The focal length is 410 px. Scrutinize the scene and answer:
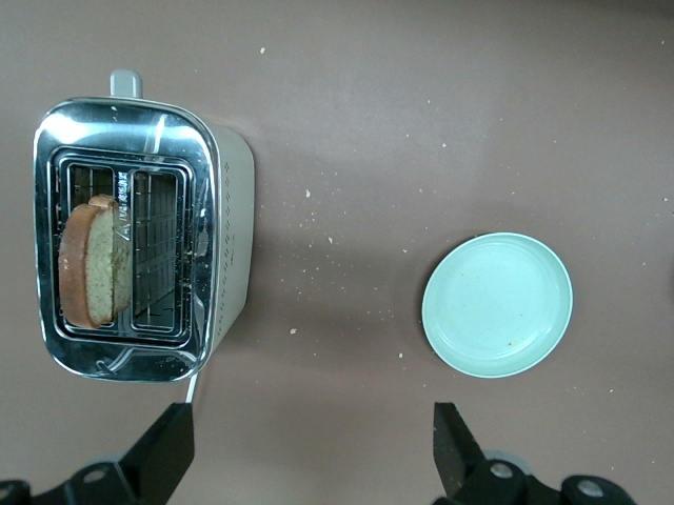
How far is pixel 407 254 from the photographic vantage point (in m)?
0.537

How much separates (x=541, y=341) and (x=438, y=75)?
37.6cm

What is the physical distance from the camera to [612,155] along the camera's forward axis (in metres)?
0.517

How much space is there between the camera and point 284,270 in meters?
0.537

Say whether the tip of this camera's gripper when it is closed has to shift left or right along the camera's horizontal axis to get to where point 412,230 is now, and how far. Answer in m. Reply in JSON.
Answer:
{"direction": "right", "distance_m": 0.104}

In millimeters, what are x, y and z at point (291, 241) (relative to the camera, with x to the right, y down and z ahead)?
(-64, -20, 530)

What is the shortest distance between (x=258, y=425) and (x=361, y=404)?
0.496 feet

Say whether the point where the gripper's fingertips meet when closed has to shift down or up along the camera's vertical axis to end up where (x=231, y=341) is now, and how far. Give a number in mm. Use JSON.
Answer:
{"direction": "down", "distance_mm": 53}

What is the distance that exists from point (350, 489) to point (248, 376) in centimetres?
23.6

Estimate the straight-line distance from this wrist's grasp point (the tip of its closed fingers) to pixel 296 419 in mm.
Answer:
454

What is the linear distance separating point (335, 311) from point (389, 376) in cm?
12.1

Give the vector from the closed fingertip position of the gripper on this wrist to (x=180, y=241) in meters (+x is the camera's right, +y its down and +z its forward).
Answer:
(-0.124, -0.075, 0.178)

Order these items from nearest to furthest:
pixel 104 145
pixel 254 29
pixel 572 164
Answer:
pixel 104 145, pixel 254 29, pixel 572 164

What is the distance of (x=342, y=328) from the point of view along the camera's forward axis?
0.555 meters

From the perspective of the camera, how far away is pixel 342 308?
54.9 cm

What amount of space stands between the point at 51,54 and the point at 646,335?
85.2 centimetres

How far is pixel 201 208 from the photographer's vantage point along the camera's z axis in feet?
1.114

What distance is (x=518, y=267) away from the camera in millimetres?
536

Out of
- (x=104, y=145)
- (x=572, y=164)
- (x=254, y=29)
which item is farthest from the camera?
(x=572, y=164)

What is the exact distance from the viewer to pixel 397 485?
1.996ft

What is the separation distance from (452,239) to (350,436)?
31.7 cm

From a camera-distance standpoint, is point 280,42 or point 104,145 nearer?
point 104,145

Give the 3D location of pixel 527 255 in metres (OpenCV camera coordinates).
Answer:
(0.244, -0.002, 0.531)

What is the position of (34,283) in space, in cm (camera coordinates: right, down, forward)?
(-40.4, 3.5, 53.4)

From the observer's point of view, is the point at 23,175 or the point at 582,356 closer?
the point at 23,175

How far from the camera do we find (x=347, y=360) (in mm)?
565

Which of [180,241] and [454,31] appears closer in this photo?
[180,241]
